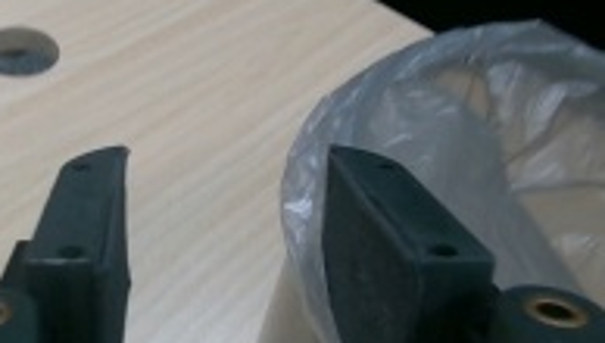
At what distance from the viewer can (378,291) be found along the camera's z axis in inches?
3.33

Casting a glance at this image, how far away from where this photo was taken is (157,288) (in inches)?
11.82

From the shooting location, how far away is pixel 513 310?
0.07 m

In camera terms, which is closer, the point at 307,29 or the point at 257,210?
the point at 257,210

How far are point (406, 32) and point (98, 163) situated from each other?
1.427 feet

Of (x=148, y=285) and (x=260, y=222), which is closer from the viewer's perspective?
(x=148, y=285)

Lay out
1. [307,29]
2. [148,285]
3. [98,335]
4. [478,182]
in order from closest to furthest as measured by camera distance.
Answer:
[98,335] → [478,182] → [148,285] → [307,29]

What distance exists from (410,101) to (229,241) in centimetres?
18.0

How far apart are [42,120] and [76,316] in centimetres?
30.6

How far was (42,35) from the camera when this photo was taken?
403 millimetres

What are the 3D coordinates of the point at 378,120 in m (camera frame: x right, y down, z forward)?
(0.016, -0.011, 0.154)

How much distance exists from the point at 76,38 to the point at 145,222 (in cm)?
15.2

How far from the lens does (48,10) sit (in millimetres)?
419

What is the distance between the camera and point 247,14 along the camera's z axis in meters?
0.47

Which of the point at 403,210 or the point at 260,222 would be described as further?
the point at 260,222

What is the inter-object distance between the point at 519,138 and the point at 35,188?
0.22 m

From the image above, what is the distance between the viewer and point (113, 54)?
407 mm

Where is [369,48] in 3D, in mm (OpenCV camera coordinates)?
(44, -85, 484)

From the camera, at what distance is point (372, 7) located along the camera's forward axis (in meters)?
0.52

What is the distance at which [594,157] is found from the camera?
207mm

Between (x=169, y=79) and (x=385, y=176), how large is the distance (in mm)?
325

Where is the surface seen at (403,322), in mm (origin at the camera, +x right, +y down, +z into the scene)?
(11, 17, 79)

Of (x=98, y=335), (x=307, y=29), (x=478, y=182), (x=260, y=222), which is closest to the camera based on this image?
(x=98, y=335)
